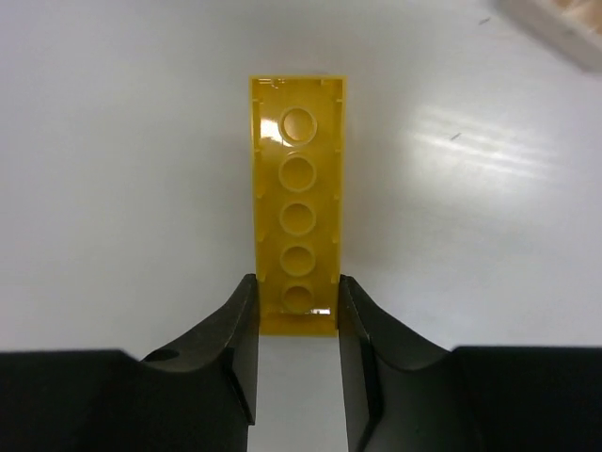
Tell me the distance from the viewpoint to the yellow brick at (x=297, y=202).
A: 71 mm B: 227 mm C: 127 mm
C
Tell me the distance from the viewpoint to pixel (x=559, y=314).
A: 250 mm B: 402 mm C: 155 mm
C
Tell me the distance from the viewpoint to pixel (x=240, y=250).
A: 168 mm B: 340 mm C: 685 mm D: 83 mm
A
Tell me the distance from the viewpoint to pixel (x=176, y=22).
A: 86 mm B: 390 mm C: 235 mm D: 142 mm
D
Tell me the distance from the viewpoint to pixel (x=166, y=18).
A: 38 mm B: 73 mm C: 142 mm
C
Tell me the distance from the viewpoint to pixel (x=388, y=167).
A: 147 mm B: 273 mm C: 505 mm
A
Tell me the distance between the camera and pixel (x=272, y=250).
A: 134 mm B: 87 mm C: 56 mm
A
How far is pixel (x=139, y=339) from me, looking through this camera?
A: 193 mm B: 374 mm C: 1403 mm D: 725 mm
A
